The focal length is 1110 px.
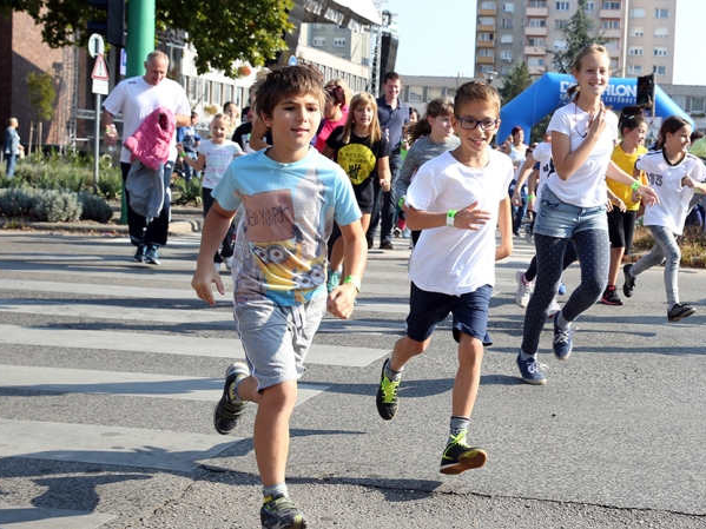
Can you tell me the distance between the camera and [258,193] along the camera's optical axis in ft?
13.3

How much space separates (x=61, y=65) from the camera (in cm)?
4371

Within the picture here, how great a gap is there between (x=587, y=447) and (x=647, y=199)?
2927 mm

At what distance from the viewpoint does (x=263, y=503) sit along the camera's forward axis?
12.4 feet

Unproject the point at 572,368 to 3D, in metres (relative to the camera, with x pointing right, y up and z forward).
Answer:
(1.38, -0.65, 6.95)

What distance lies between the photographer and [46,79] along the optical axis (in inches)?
1555

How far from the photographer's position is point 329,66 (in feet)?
262

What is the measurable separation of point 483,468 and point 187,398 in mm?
1824

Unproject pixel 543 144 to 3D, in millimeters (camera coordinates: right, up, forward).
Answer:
(1762, 1110, 10231)

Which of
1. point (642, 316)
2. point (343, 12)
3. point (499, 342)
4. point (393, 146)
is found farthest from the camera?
point (343, 12)

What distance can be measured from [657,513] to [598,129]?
2.74 meters

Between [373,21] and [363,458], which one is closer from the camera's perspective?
[363,458]

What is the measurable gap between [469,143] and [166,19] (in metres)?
18.3

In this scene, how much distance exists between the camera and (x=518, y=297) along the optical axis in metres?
9.51

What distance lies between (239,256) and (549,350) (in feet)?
13.1

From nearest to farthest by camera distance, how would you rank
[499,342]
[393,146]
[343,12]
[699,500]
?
[699,500], [499,342], [393,146], [343,12]

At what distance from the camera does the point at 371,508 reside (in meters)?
4.02

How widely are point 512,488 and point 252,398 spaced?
1061 mm

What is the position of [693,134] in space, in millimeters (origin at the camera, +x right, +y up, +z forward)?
(5237, 1993, 17028)

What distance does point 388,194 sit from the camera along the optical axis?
47.5 feet

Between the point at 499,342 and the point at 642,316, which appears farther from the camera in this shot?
the point at 642,316

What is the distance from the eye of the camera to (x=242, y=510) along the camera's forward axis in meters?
3.97

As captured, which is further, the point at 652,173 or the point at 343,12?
the point at 343,12
